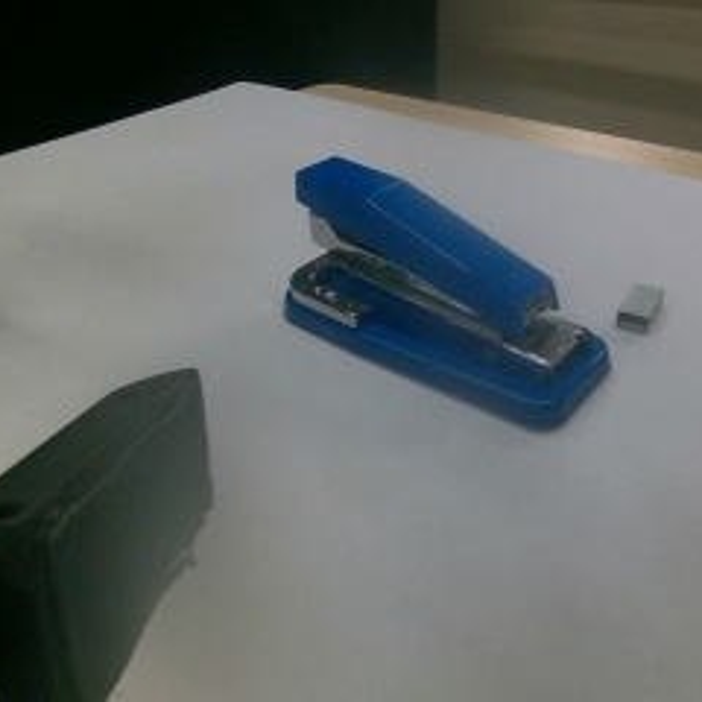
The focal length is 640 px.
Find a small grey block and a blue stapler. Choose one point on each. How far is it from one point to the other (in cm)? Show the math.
Small grey block: pixel (636, 314), depth ≈ 24.9 cm
Blue stapler: pixel (419, 296), depth ≈ 23.7 cm
Offset across the image ≈ 8.5 cm
Depth offset = 24.9 - 23.7 = 1.2 cm
Total distance = sqrt(offset across the image^2 + depth offset^2) = sqrt(8.5^2 + 1.2^2) = 8.6 cm
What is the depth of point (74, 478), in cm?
6.5
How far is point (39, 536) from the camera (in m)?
0.06
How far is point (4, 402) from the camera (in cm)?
23.6
